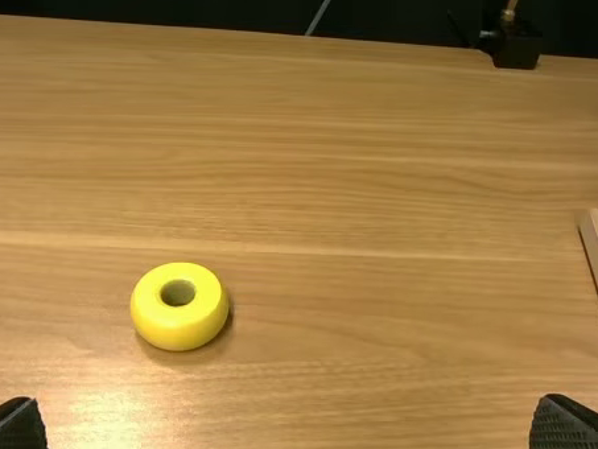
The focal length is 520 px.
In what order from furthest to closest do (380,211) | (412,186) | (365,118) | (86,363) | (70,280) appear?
(365,118), (412,186), (380,211), (70,280), (86,363)

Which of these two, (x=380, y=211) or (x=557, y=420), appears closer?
(x=557, y=420)

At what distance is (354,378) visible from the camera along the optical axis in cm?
24.8

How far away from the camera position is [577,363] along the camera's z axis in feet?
0.885

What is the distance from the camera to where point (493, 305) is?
0.296m

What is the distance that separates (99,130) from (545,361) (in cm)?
34.2

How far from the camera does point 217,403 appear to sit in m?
0.230

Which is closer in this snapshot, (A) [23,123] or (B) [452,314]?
(B) [452,314]

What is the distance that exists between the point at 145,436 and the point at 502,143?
14.38 inches

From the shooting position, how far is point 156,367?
241 millimetres

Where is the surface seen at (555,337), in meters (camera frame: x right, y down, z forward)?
(0.140, 0.062, 0.282)

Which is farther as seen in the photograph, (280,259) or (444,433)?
(280,259)

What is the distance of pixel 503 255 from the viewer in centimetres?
33.1

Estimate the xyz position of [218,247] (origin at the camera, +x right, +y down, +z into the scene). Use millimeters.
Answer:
(-49, 14, 310)

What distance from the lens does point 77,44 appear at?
0.513 m

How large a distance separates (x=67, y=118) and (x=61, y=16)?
0.952 ft

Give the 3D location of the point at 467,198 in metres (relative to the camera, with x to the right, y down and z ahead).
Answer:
(0.121, -0.018, 0.376)

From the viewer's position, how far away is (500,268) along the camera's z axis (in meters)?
0.321

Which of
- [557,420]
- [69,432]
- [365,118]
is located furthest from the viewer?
[365,118]

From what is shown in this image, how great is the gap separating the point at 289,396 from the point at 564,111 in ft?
1.362

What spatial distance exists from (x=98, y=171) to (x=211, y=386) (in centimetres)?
19.2

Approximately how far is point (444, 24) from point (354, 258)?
46.8 centimetres

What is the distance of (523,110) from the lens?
497mm
